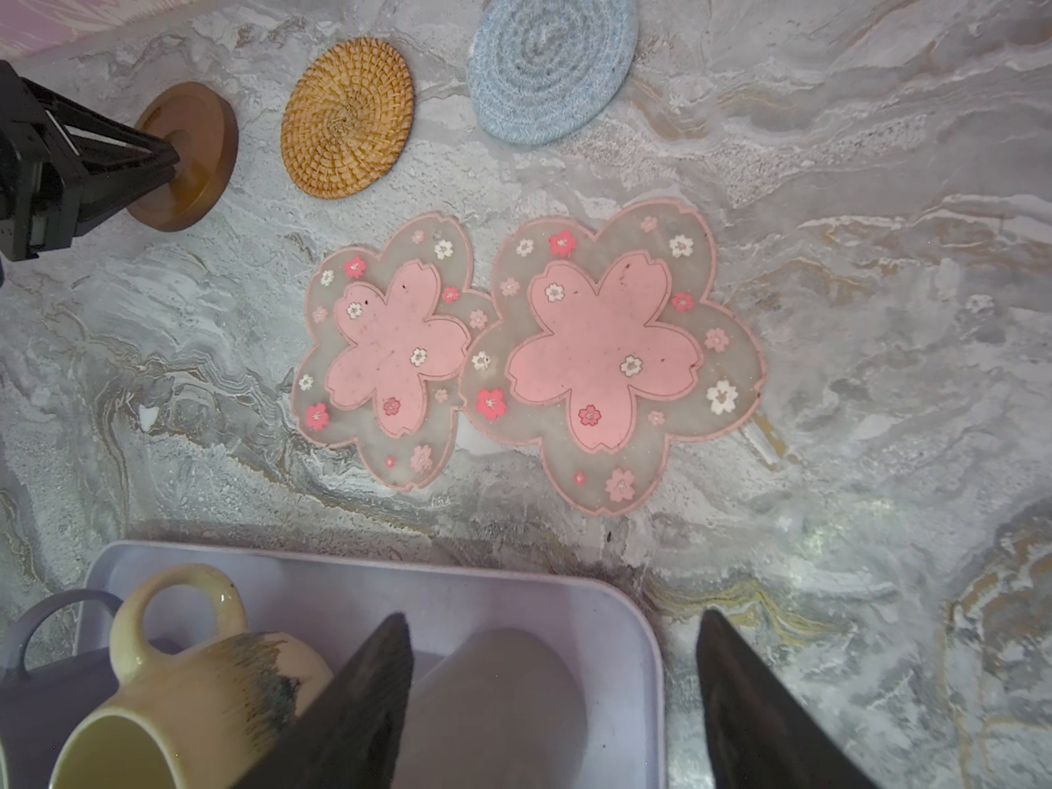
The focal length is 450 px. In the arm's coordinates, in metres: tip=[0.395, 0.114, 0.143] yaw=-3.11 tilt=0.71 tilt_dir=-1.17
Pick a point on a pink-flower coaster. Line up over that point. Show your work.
Pink-flower coaster: pixel (614, 365)
Going straight down, the gripper lands at: (623, 544)
Offset right in the image ≈ -0.001 m
Offset up in the image ≈ 0.083 m
Image right, in the arm's axes = (cos(yaw), sin(yaw)) = (cos(-3.11), sin(-3.11)) = (-1.000, -0.032)
Image up, in the arm's axes = (-sin(yaw), cos(yaw)) = (0.032, -1.000)
Move = offset right * image right + offset up * image up = -0.001 * (-1.000, -0.032) + 0.083 * (0.032, -1.000) = (0.004, -0.083) m
New position = tip + move = (0.395, 0.114) + (0.004, -0.083) = (0.399, 0.031) m
Distance to move = sqrt(0.004^2 + (-0.083)^2) = 0.083 m
Already lined up (within 0.02 m)? 0.083 >= 0.02, so no
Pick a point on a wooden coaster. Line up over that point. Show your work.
Wooden coaster: pixel (351, 105)
Going straight down, the gripper lands at: (623, 544)
Offset right in the image ≈ -0.173 m
Offset up in the image ≈ 0.262 m
Image right, in the arm's axes = (cos(yaw), sin(yaw)) = (cos(-3.11), sin(-3.11)) = (-1.000, -0.032)
Image up, in the arm's axes = (-sin(yaw), cos(yaw)) = (0.032, -1.000)
Move = offset right * image right + offset up * image up = -0.173 * (-1.000, -0.032) + 0.262 * (0.032, -1.000) = (0.181, -0.256) m
New position = tip + move = (0.395, 0.114) + (0.181, -0.256) = (0.576, -0.142) m
Distance to move = sqrt(0.181^2 + (-0.256)^2) = 0.314 m
Already lined up (within 0.02 m)? 0.314 >= 0.02, so no
